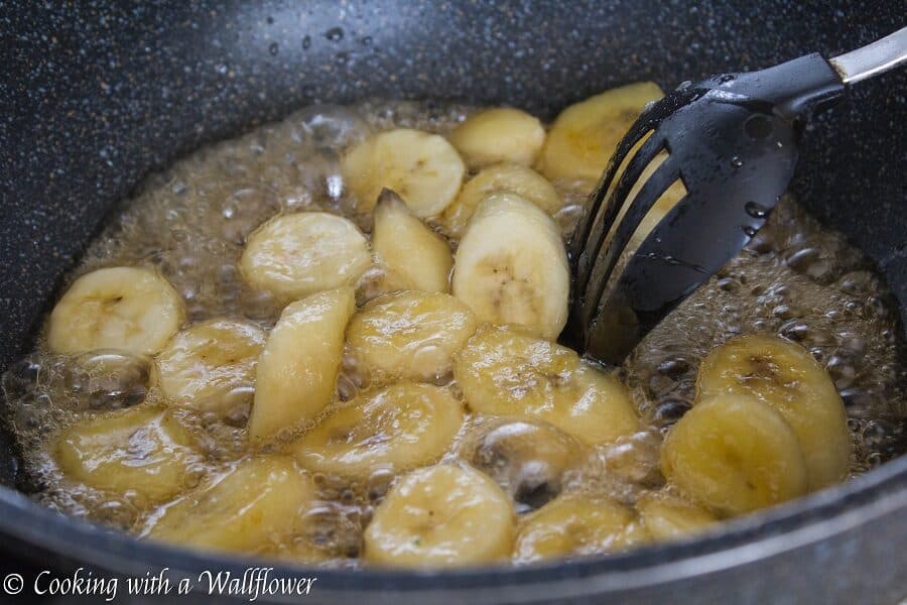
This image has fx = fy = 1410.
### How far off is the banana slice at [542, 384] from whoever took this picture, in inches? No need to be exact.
13in

